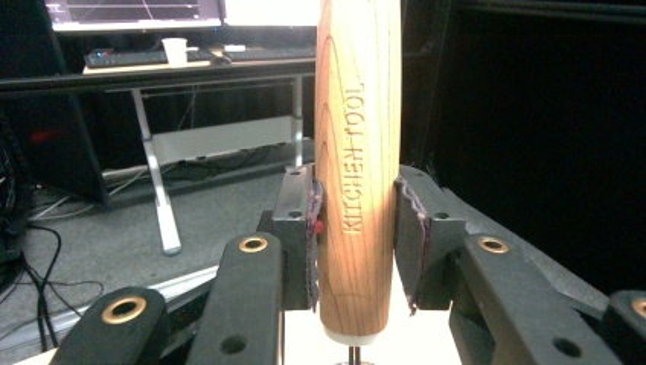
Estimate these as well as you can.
**Question:** At what distance from the camera does the spot at (559, 41) appear? Use a full sentence.
**Answer:** Measured from the camera, the spot at (559, 41) is 42.8 in away.

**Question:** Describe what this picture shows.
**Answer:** A gripper holds an upright wooden handle engraved with lettering, with a desk, monitors, keyboards and loose cables in the background.

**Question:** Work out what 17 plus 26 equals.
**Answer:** 17 plus 26 equals 43.

**Question:** I'm trying to tell which is farther from the camera, the spot at (581, 128) or the spot at (323, 241). Use a full sentence.
**Answer:** Given the spot at (581, 128) and the spot at (323, 241), the farther one from the lens is the spot at (581, 128).

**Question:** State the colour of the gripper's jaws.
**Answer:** The gripper's jaws are dark grey.

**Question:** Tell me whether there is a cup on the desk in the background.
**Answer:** Yes, there is a cup on the desk.

